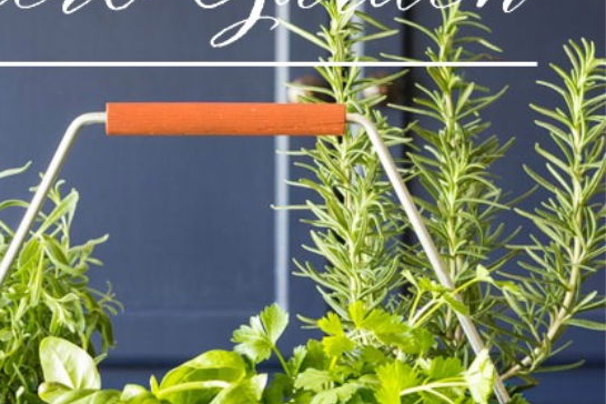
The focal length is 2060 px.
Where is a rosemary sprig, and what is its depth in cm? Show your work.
Location: (457, 172)
Endpoints: (451, 2), (463, 350)
Size in pixels = sqrt((463 - 451)^2 + (350 - 2)^2) = 348 px
Real size ≈ 14.3 cm
Distance = focal length * real size / size in pixels = 2060 * 14.3 / 348 = 84.6 cm
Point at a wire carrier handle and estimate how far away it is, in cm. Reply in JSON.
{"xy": [193, 127], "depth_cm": 71.7}
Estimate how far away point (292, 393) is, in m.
0.71
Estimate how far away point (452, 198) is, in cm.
83.1
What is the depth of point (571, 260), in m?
0.83
